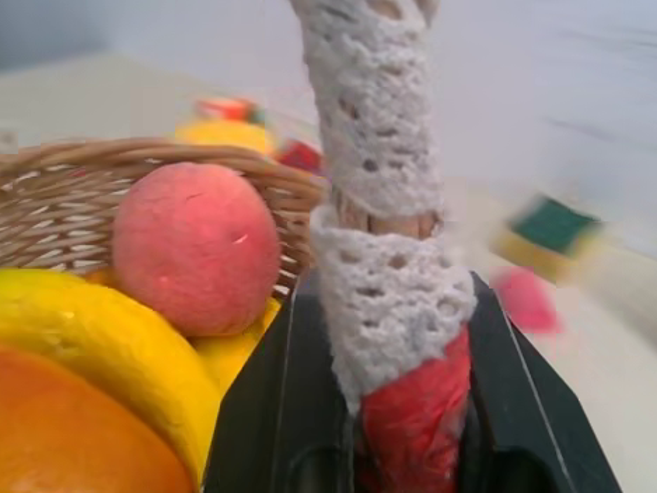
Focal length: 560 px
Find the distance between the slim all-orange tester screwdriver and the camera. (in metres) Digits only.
not in this picture
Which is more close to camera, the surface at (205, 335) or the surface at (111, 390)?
surface at (111, 390)
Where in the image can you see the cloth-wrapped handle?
(374, 160)
